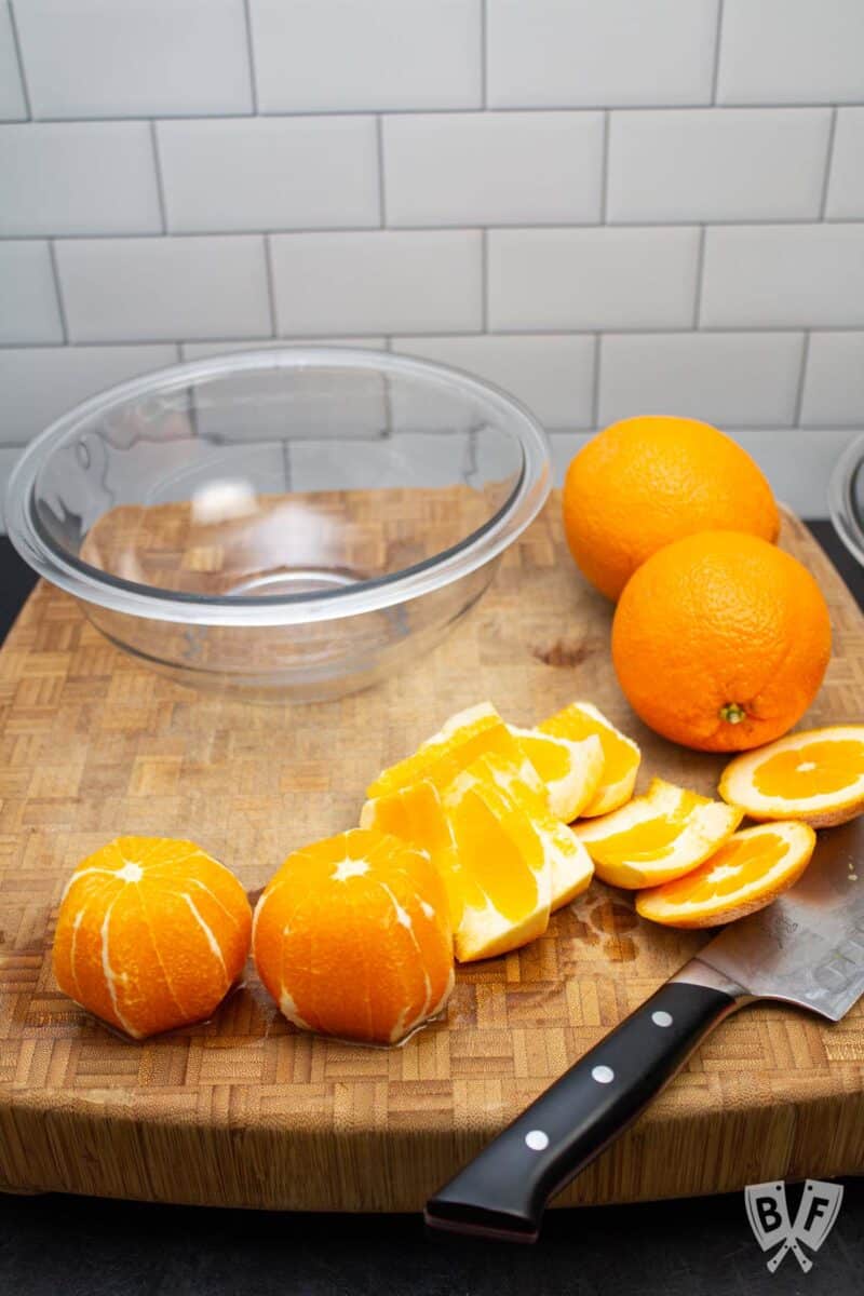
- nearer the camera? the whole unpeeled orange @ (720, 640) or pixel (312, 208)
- the whole unpeeled orange @ (720, 640)
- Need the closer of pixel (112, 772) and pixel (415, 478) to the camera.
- pixel (112, 772)
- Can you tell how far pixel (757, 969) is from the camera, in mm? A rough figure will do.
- about 674 millimeters
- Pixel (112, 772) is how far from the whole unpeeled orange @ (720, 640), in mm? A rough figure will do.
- about 233 millimeters
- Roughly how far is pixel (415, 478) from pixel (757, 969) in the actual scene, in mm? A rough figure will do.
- about 331 millimeters
